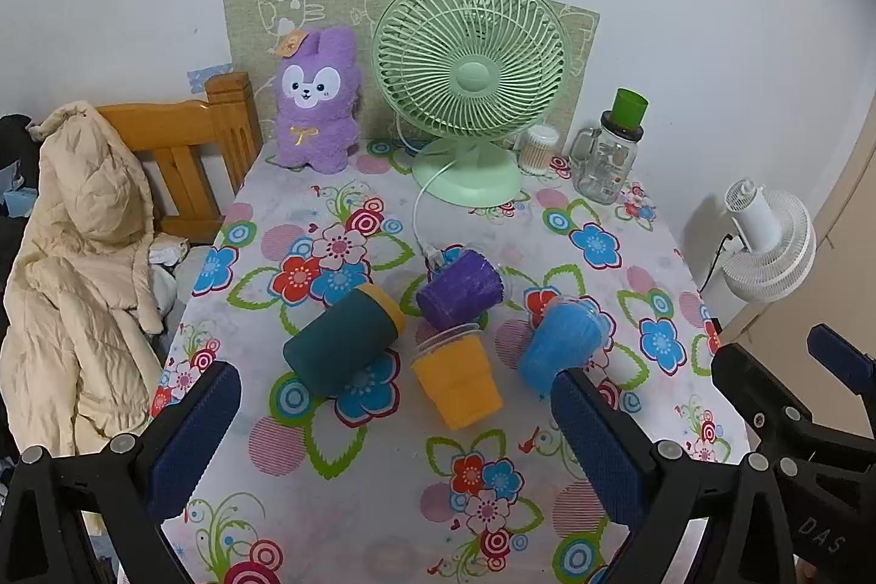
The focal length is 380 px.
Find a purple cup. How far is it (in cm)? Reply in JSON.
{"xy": [460, 289], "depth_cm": 36.1}
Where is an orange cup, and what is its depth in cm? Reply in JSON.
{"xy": [457, 381], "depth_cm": 30.0}
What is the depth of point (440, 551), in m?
0.243
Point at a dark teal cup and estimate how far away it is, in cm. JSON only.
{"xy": [341, 341], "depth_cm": 32.8}
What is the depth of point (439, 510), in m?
0.270
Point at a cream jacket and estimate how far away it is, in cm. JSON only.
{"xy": [79, 271], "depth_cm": 47.4}
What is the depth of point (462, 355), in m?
0.308
